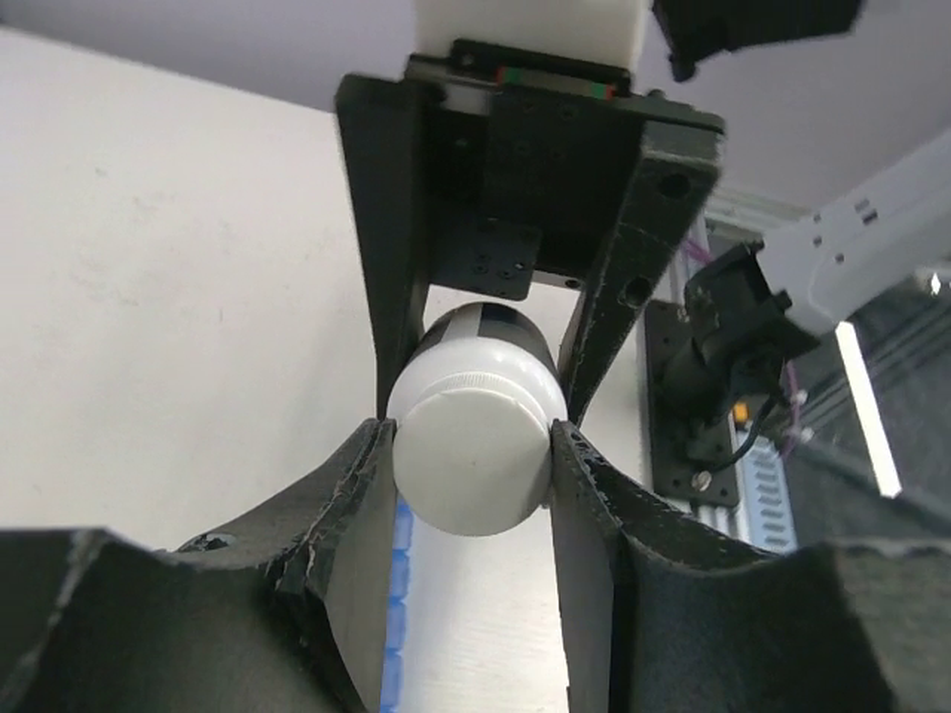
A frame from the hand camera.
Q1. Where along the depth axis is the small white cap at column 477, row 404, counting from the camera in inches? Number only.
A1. 5.3

